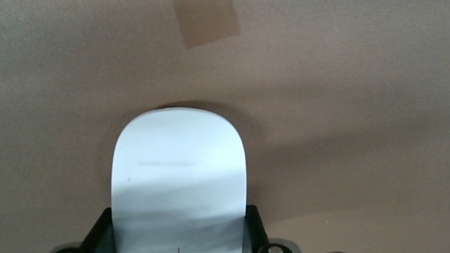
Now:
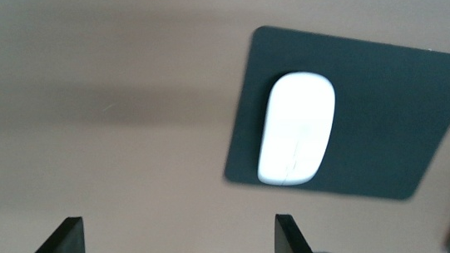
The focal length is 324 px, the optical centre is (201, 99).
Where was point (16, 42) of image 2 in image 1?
[90, 195]
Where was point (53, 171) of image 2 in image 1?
out of view
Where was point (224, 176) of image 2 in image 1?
out of view
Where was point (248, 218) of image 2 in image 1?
out of view
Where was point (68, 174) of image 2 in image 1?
out of view
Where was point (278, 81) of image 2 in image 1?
out of view
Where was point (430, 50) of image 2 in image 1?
out of view
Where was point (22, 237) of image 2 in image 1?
out of view
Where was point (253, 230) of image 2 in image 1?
out of view
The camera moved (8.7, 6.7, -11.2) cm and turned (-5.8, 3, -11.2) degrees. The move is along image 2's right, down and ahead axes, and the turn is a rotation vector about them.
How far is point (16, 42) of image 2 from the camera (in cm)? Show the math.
Match in image 1: (90, 195)
Lens distortion: small
Without the rotation = (90, 195) rotated by (5.8, -3, 11.2) degrees = (60, 137)
Shift in y = 137 - 42 = 95 px
Pixels from centre = 137 - 99 = 38 px
Depth = (focal length * move down - pixels from centre * move ahead) / shift = (324 * 6.7 - 38 * (-11.2)) / 95 = (2170.8 - (-425.6)) / 95 = 2596.4 / 95 = 27.3 cm
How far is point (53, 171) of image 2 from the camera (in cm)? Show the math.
Match in image 1: out of view, so can't triangulate
Depth: about 32.4 cm
